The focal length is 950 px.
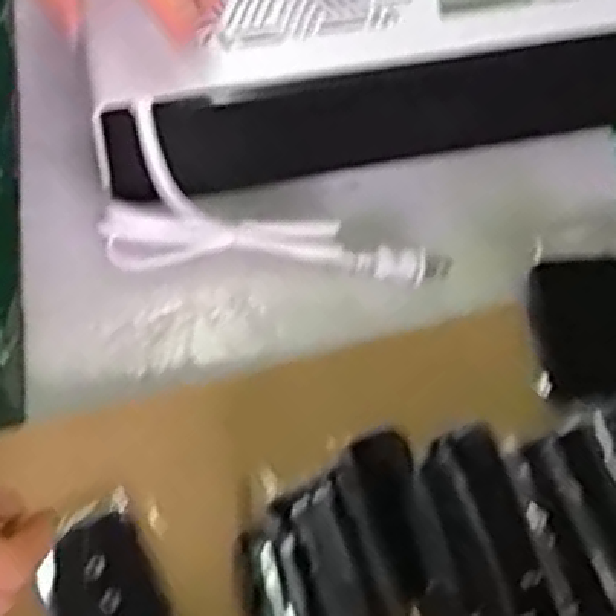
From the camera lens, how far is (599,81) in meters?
0.645

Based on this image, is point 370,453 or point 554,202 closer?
point 370,453

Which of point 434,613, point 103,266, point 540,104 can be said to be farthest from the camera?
point 540,104

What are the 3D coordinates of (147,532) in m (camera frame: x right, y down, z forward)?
(-0.088, 0.120, 0.528)

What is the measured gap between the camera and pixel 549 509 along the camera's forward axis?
0.512 meters

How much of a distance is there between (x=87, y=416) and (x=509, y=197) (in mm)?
297

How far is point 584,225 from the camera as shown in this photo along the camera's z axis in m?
0.619

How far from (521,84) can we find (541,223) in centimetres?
10.6

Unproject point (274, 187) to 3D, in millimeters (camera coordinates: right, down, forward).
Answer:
(-21, -76, 594)

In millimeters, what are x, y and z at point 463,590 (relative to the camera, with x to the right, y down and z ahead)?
(73, 135, 499)

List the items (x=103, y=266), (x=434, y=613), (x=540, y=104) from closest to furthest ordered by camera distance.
(x=434, y=613) < (x=103, y=266) < (x=540, y=104)

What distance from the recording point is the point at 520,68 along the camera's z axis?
0.659m

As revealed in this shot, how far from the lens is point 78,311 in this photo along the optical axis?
0.572 meters

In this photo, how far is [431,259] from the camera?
59.7cm

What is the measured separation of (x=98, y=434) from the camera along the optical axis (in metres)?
0.548

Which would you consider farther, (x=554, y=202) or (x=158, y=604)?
(x=554, y=202)

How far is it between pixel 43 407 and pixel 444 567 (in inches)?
9.13

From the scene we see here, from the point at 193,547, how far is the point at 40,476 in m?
0.093

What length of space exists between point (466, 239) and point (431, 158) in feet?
0.188

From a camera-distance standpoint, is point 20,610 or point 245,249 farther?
point 245,249

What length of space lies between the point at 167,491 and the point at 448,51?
0.937 feet

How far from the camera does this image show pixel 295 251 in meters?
0.577

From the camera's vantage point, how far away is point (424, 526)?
50.4 cm
